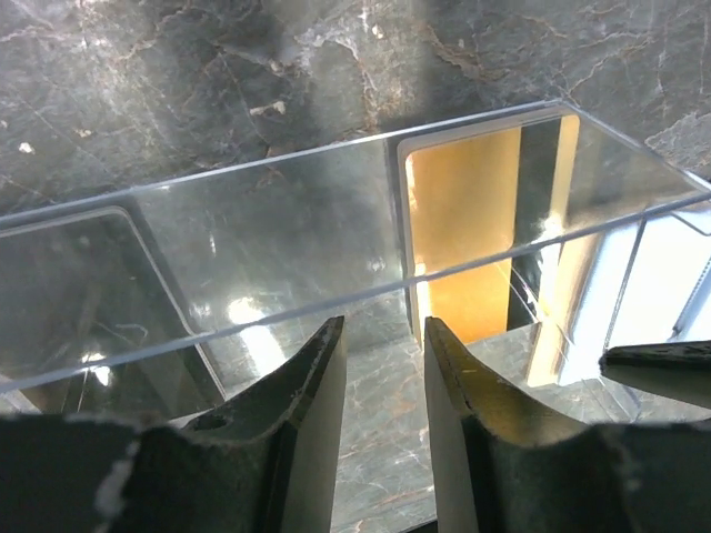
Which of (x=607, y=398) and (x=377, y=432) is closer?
(x=377, y=432)

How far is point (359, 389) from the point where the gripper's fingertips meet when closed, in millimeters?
69

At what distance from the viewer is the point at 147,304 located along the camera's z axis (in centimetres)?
15.6

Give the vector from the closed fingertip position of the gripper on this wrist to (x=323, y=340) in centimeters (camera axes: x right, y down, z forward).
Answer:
(-1.7, 0.0, -2.7)

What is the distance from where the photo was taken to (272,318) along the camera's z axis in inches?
6.48

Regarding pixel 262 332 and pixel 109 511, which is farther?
pixel 262 332

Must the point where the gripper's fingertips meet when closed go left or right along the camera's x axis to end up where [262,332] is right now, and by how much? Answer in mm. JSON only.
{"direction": "left", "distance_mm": 42}

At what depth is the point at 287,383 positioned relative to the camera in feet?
0.31

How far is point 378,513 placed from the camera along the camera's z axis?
288 millimetres

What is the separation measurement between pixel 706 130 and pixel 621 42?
0.06m

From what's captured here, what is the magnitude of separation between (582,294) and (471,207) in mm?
82

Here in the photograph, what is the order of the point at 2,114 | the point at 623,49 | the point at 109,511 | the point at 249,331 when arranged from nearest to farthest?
the point at 109,511 → the point at 2,114 → the point at 623,49 → the point at 249,331

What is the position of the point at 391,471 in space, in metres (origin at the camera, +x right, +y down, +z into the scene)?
(0.020, 0.112, 0.260)

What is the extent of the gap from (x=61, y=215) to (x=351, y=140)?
3.15 inches

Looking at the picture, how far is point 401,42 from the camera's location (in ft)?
0.41

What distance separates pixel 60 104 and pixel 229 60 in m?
0.04

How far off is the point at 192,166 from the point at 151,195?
0.047 feet

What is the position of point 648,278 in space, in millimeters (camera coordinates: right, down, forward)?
(129, 5, 202)

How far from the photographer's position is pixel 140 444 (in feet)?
0.11

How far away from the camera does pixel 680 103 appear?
15.4cm

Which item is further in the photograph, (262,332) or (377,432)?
(377,432)

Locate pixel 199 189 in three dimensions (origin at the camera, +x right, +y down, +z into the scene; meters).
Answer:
(-0.043, -0.021, 0.137)

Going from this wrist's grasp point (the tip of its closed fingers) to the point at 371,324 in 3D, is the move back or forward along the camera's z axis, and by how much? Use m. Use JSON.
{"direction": "forward", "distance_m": 0.037}

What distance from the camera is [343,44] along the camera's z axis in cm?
12.1

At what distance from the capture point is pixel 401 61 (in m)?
0.13

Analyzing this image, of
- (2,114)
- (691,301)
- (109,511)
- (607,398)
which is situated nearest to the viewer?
(109,511)

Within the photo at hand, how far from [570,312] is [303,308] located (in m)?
0.12
